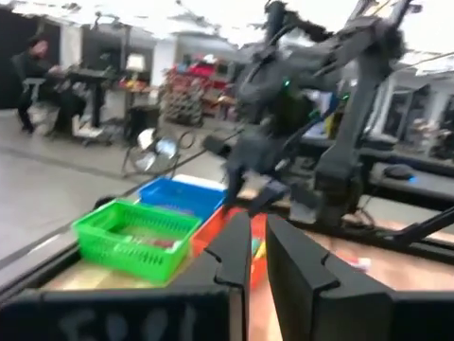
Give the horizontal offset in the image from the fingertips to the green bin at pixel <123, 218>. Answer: For the green bin at pixel <123, 218>: 0.191 m to the left.
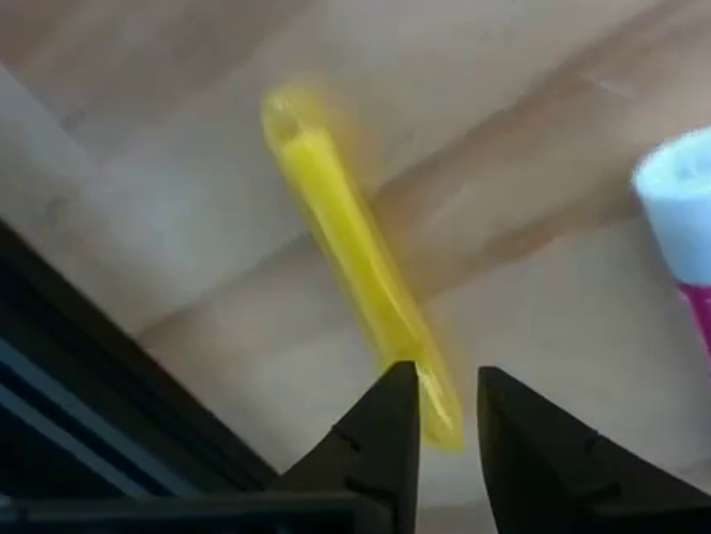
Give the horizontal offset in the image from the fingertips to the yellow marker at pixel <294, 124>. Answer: For the yellow marker at pixel <294, 124>: 0.029 m to the left.
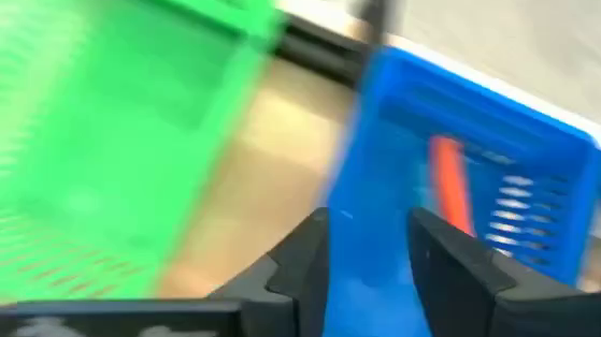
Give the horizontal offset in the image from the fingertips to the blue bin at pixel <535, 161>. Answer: For the blue bin at pixel <535, 161>: 0.092 m to the right.
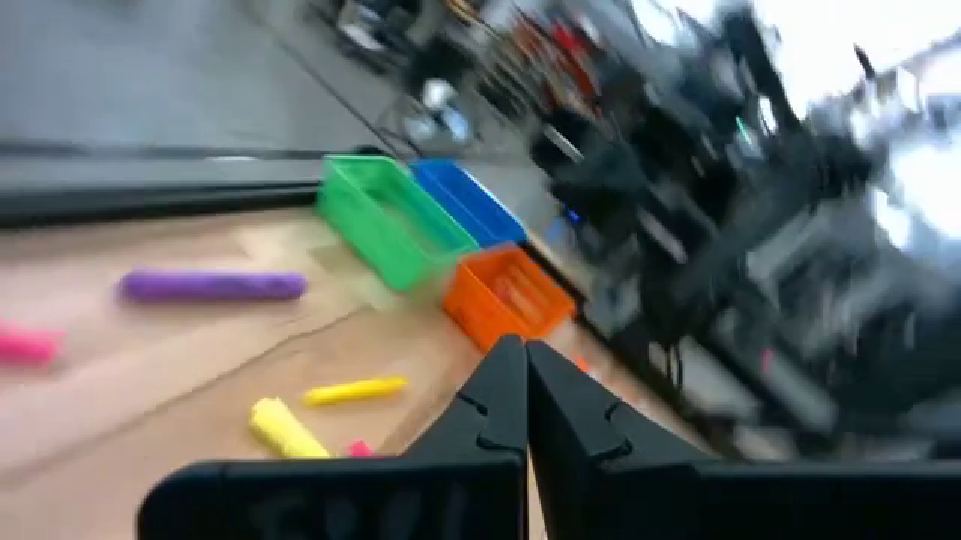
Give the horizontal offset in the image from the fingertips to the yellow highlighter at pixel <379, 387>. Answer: For the yellow highlighter at pixel <379, 387>: 0.088 m to the left.
